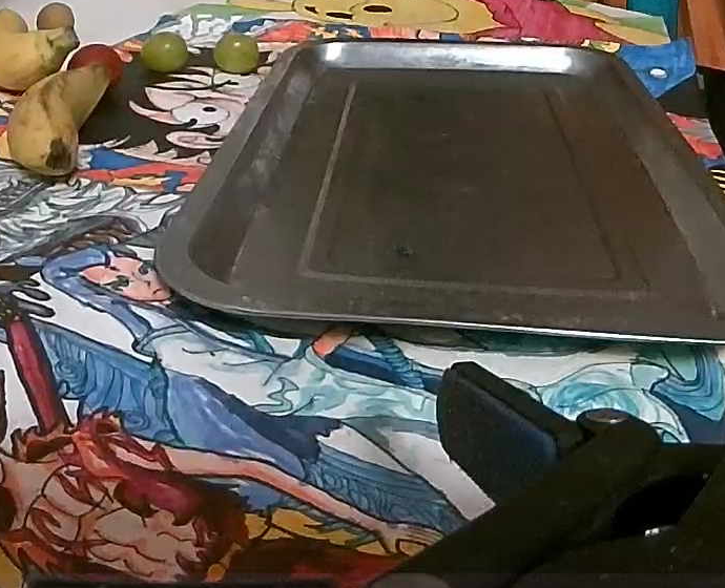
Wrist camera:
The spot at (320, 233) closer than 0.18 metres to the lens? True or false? False
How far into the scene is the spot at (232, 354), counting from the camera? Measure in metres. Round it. Approximately 0.22 metres.
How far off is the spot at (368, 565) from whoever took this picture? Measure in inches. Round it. I'd say 6 inches.
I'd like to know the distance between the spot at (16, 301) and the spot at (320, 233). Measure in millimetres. Just about 111 millimetres.
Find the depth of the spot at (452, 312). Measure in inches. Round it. Roughly 9 inches from the viewpoint.
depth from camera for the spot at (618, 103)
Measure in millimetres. It's about 391 millimetres away.
